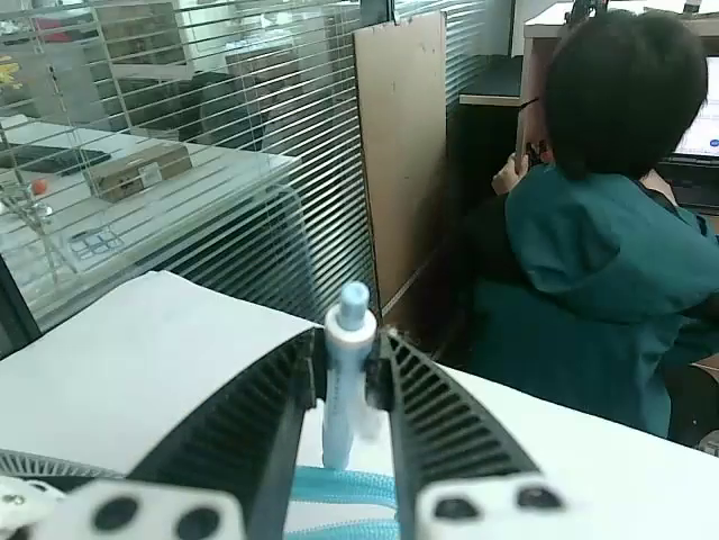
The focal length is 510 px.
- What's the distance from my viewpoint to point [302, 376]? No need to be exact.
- 12 cm
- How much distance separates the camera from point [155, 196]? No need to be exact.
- 81 cm
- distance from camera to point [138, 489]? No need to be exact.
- 7 cm
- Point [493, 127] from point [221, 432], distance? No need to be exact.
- 166 cm
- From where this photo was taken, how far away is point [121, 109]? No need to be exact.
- 74 cm
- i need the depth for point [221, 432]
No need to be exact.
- 9 cm
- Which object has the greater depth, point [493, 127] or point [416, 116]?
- point [493, 127]
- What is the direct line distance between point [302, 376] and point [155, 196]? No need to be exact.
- 78 cm
